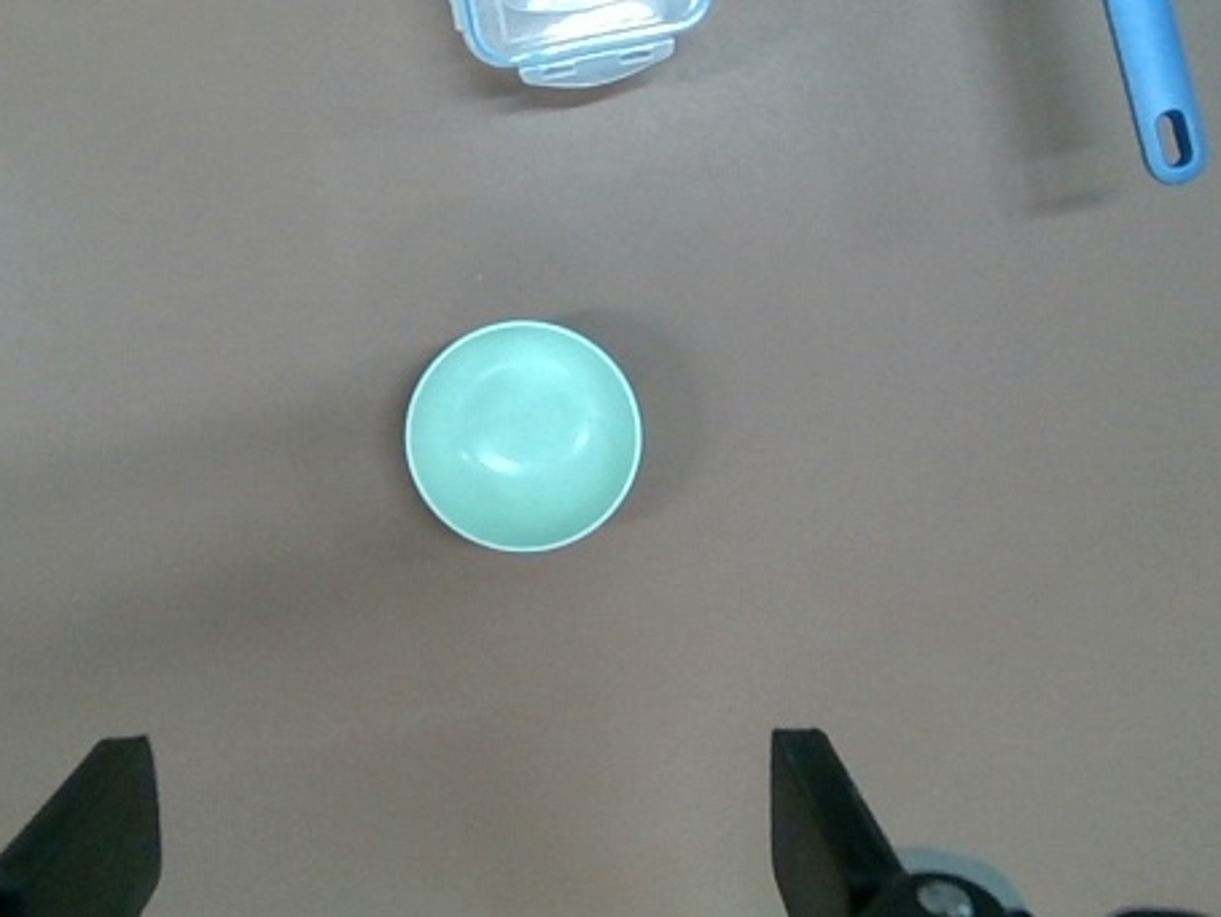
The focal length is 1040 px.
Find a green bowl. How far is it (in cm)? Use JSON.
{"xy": [523, 415], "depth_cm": 63.8}
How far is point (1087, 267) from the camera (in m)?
0.62
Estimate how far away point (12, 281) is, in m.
0.64
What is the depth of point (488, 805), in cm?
67.3
